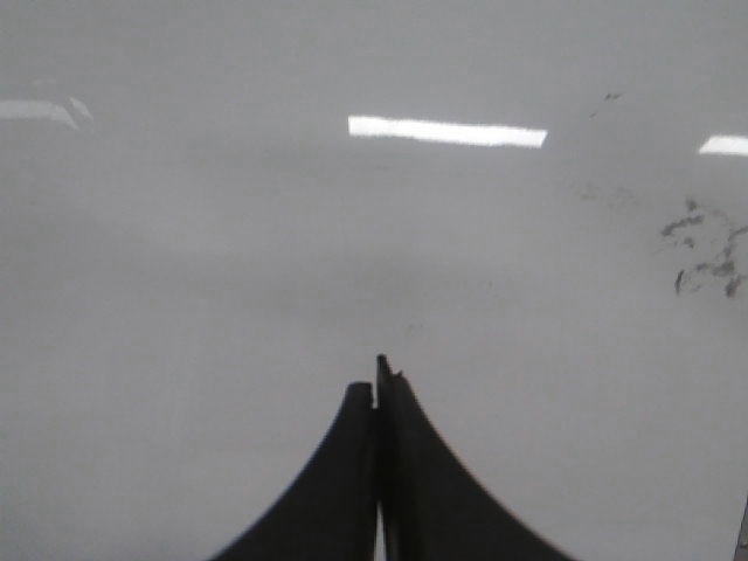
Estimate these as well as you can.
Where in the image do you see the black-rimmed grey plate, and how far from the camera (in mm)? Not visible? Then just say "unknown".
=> unknown
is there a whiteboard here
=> yes
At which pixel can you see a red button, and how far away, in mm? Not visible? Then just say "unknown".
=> unknown
